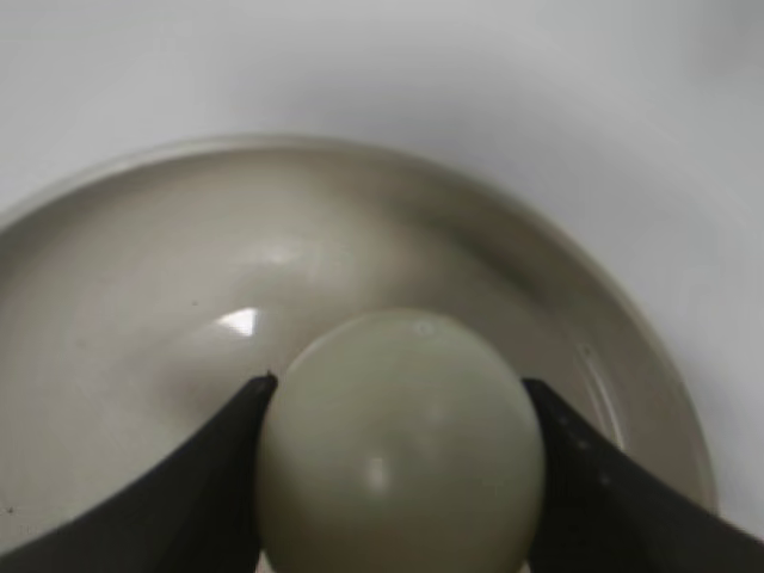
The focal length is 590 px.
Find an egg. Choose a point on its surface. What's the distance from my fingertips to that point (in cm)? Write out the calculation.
Where the fingertips would meet: at (393, 421), depth: about 12.0 cm
Egg: at (401, 450), depth: about 8.8 cm
Forward = object depth - fingertip depth = 8.8 - 12.0 = -3.2 cm
Right of the fingertips: about 0.1 cm
Down from the fingertips: about -0.4 cm
Total distance = sqrt(forward^2 + right^2 + down^2) = sqrt((-3.2)^2 + 0.1^2 + (-0.4)^2) = 3.2 cm
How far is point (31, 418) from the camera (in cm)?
14.6
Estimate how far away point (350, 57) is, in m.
0.177
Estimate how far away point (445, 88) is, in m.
0.182
